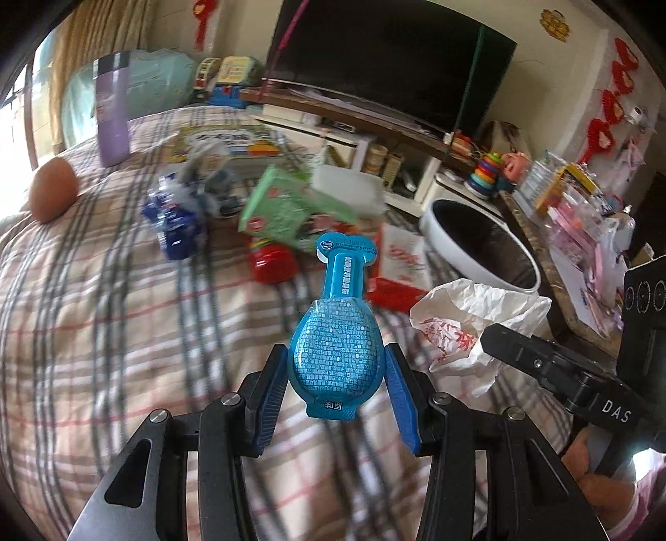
Along the viewing direction, how far away is the point at (255, 257) in cm? Digits only. 18.7
Looking at this photo, would you say the point at (157, 404) is nearer to the camera than the point at (492, 237)? yes
By what amount is the point at (471, 397) deeper than the point at (323, 480) in cm? Digits only. 6.5
The point at (386, 133) or the point at (542, 201), farther from camera? point at (386, 133)
